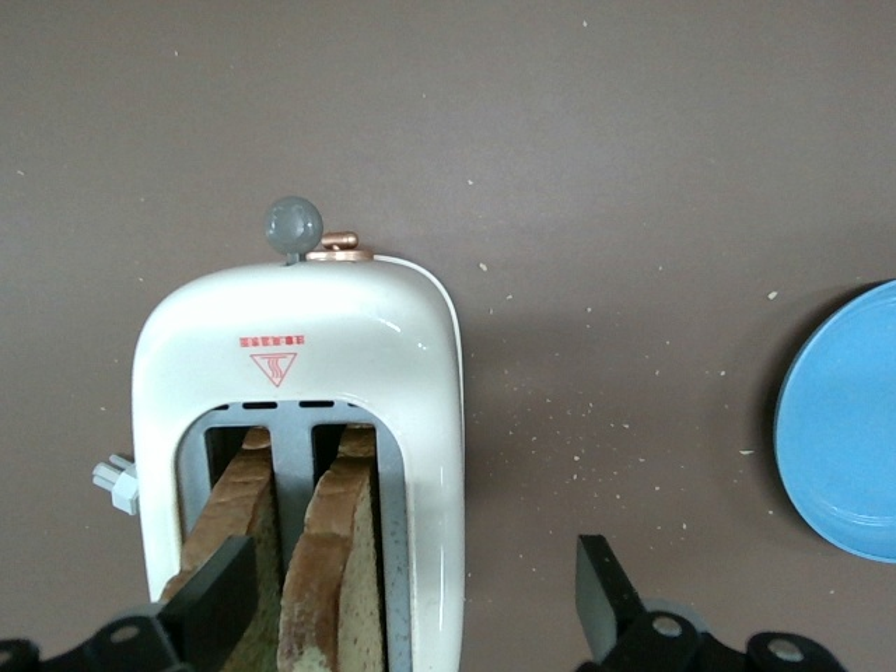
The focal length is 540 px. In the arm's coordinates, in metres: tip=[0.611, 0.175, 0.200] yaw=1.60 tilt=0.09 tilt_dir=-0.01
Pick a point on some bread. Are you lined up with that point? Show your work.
Bread: pixel (331, 612)
Going straight down, the gripper lands at: (426, 481)
Error right in the image ≈ -0.024 m
Error up in the image ≈ -0.012 m
Image right, in the arm's axes = (cos(yaw), sin(yaw)) = (cos(1.60), sin(1.60)) = (-0.029, 1.000)
Image up, in the arm's axes = (-sin(yaw), cos(yaw)) = (-1.000, -0.029)
Move = error right × image right + error up × image up = -0.024 × (-0.029, 1.000) + (-0.012) × (-1.000, -0.029) = (0.013, -0.024) m
New position = tip + move = (0.611, 0.175) + (0.013, -0.024) = (0.624, 0.151) m
Length of the move = √(0.013² + (-0.024)²) = 0.027 m
Lined up (within 0.02 m)? 0.027 ≥ 0.02, so no
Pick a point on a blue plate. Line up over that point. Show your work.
Blue plate: pixel (835, 423)
Going straight down, the gripper lands at: (426, 481)
Error right in the image ≈ 0.272 m
Error up in the image ≈ -0.034 m, ignoring height (the point only appears above the landing spot because of the viewpoint)
Image right, in the arm's axes = (cos(yaw), sin(yaw)) = (cos(1.60), sin(1.60)) = (-0.029, 1.000)
Image up, in the arm's axes = (-sin(yaw), cos(yaw)) = (-1.000, -0.029)
Move = error right × image right + error up × image up = 0.272 × (-0.029, 1.000) + (-0.034) × (-1.000, -0.029) = (0.026, 0.273) m
New position = tip + move = (0.611, 0.175) + (0.026, 0.273) = (0.637, 0.448) m
Length of the move = √(0.026² + 0.273²) = 0.274 m
Already lined up (within 0.02 m)? 0.274 ≥ 0.02, so no
